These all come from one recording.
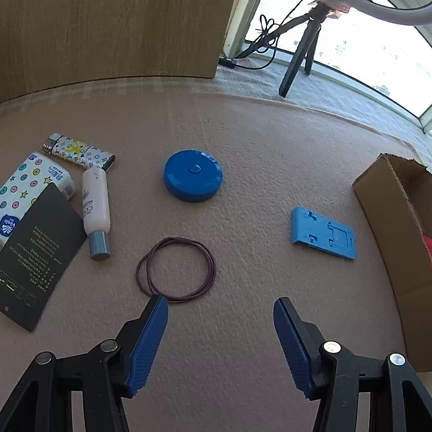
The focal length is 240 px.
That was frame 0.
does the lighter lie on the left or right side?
Left.

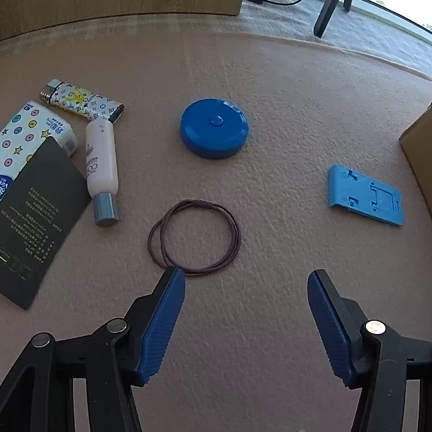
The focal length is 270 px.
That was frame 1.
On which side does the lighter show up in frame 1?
Left.

